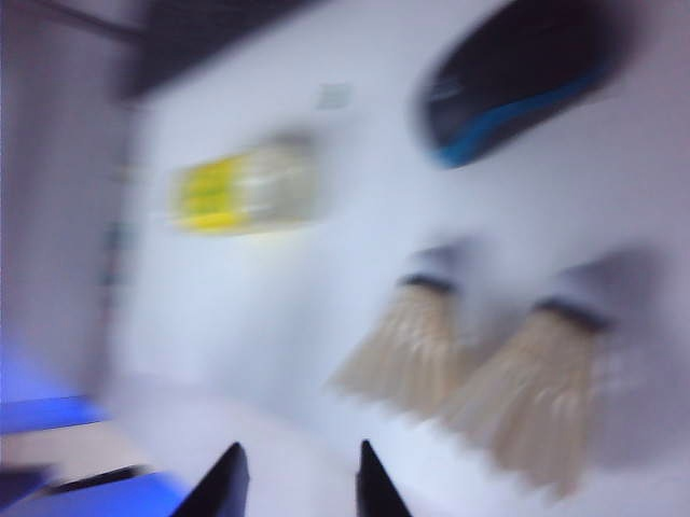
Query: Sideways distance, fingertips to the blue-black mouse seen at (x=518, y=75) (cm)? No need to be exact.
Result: About 8 centimeters to the right.
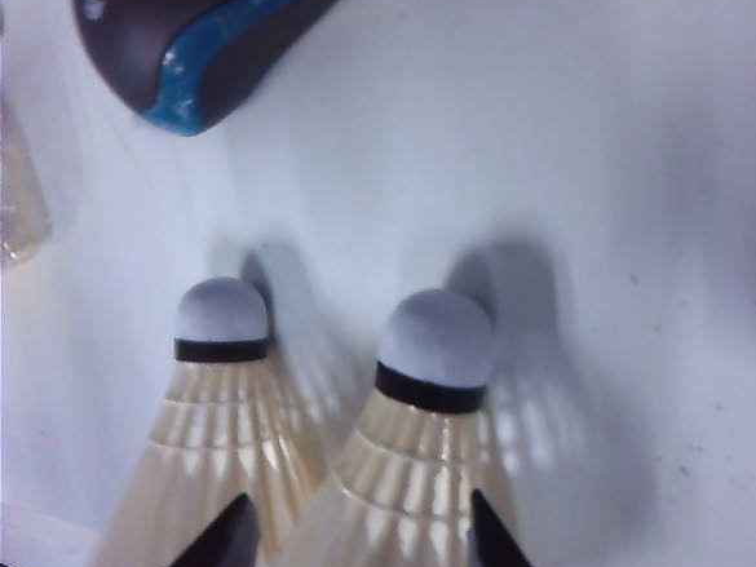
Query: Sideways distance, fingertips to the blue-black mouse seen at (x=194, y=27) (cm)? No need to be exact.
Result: About 4 centimeters to the left.
